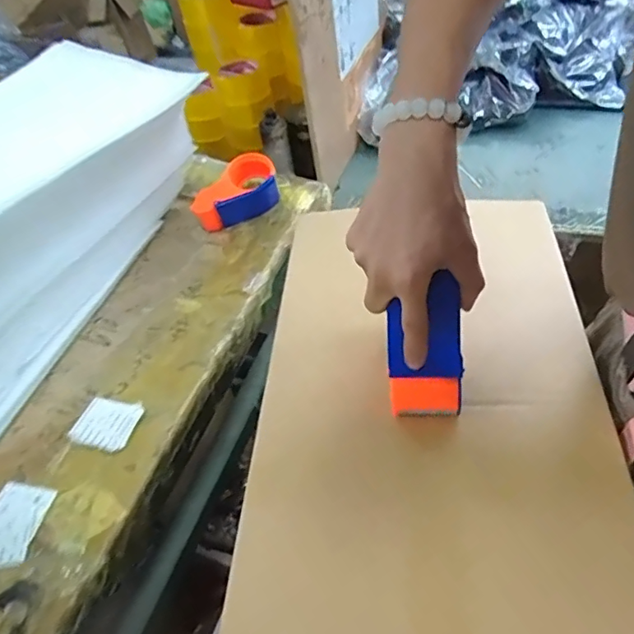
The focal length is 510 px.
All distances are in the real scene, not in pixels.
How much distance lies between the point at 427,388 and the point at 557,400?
13.5 cm

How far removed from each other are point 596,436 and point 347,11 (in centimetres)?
92.5

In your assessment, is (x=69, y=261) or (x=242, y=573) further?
(x=69, y=261)

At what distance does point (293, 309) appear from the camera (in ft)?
1.833

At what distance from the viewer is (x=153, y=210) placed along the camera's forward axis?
882 mm

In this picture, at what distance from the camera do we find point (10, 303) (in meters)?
0.657

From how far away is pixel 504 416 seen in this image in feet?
1.502

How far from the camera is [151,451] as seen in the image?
2.035ft

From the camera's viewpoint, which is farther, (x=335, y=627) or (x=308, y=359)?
(x=308, y=359)

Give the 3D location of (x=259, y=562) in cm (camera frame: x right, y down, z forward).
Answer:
(-5.1, 21.8, 44.5)

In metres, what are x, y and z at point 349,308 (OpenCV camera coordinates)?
(0.036, -0.007, 0.543)

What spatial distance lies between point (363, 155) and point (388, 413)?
0.812 m

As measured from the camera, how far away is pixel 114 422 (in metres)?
0.652

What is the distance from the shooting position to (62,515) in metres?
0.576

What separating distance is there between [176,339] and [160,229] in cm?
26.5

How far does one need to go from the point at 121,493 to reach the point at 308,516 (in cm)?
25.3

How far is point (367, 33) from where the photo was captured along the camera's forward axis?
3.786ft

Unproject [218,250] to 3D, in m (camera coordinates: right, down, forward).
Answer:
(-0.165, -0.110, 0.893)

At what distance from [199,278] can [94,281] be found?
0.153m

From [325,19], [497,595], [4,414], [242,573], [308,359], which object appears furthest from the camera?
[325,19]

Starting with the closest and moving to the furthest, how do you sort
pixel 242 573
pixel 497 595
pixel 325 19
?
pixel 497 595
pixel 242 573
pixel 325 19

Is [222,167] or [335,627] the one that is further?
[222,167]

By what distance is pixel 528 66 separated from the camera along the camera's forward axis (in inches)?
45.80
